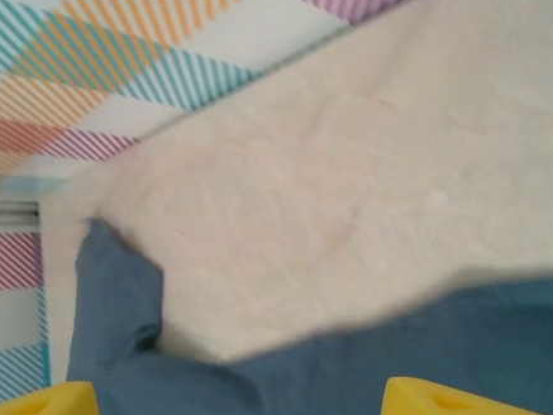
The surface at column 416, row 162 appears at a camera distance of 30.5 centimeters.
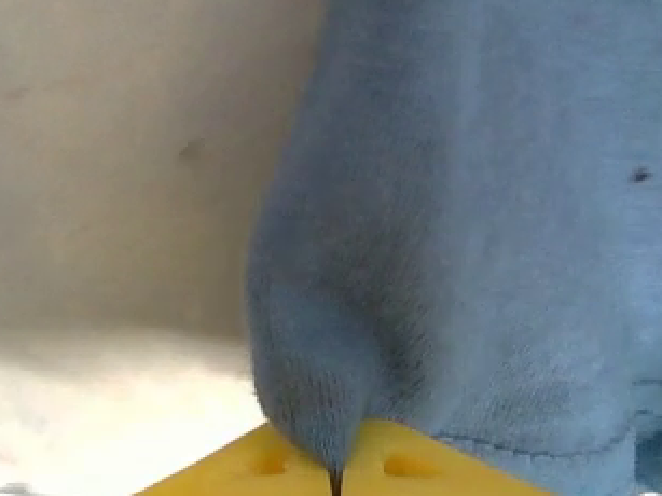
The surface at column 430, row 205 appears at a camera distance of 9.3 centimeters.
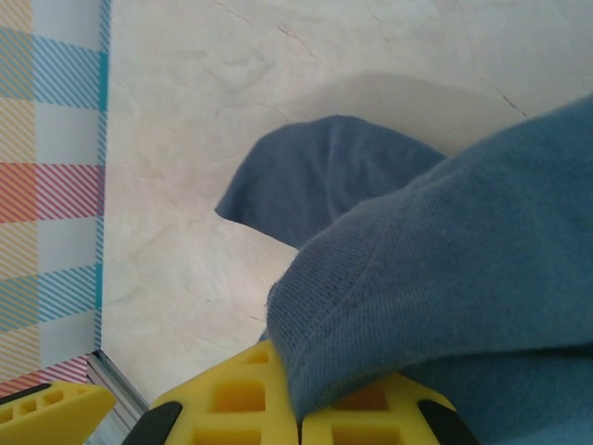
The surface at column 271, row 102 appears at a camera distance of 31.7 centimeters.
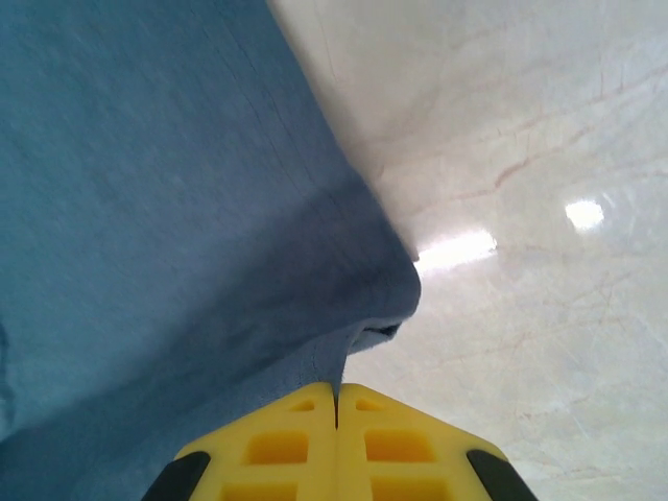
The surface at column 333, row 58 appears at a camera distance of 11.3 centimeters.
